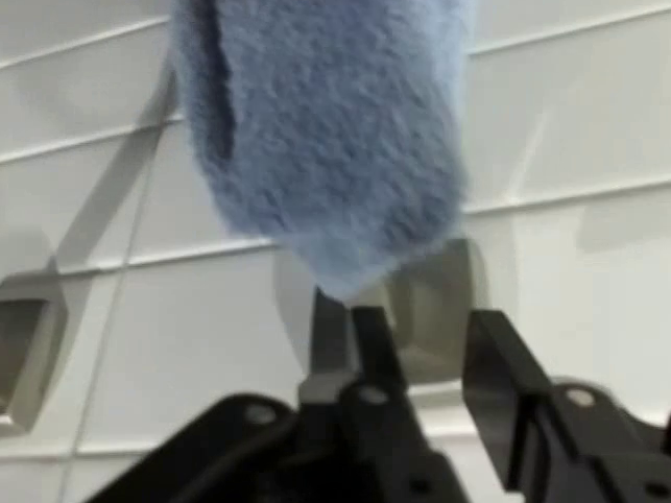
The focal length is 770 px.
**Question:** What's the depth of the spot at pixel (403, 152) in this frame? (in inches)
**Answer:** 6.0 in.

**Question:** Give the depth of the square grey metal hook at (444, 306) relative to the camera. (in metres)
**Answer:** 0.215 m.

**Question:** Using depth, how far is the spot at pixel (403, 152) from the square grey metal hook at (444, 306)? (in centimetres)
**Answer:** 7.4 cm.

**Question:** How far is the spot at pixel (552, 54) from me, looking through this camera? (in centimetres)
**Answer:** 27.4 cm.

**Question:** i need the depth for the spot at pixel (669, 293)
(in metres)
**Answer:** 0.210 m.

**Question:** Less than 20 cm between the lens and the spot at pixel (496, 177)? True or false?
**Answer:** False.

